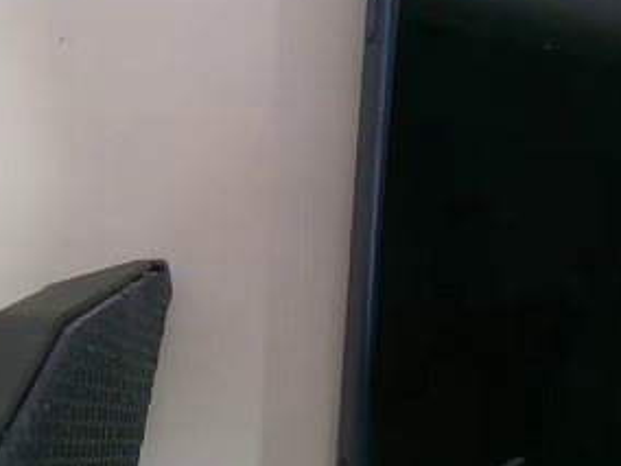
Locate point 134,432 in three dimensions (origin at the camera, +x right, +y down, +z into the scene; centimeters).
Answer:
(-1.7, 2.0, 8.7)

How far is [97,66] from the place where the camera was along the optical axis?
10.1 centimetres

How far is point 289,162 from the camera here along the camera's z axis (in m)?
0.106

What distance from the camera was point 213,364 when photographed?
0.330 ft

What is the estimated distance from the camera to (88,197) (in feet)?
0.327

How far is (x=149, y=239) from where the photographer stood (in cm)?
10.1

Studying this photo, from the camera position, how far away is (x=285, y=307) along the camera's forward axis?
10.4cm

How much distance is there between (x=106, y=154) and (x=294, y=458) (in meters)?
0.041

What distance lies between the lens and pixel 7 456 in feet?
0.209

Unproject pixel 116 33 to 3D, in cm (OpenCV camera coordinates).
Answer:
(-2.2, -2.3, 10.2)

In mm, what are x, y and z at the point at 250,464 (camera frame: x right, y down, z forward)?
(-7, 27, 100)

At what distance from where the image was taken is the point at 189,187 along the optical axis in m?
0.102

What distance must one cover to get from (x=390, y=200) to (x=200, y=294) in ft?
0.082

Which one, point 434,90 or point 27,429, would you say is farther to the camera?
point 434,90

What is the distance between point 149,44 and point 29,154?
0.019m

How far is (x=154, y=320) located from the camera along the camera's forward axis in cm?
9.0
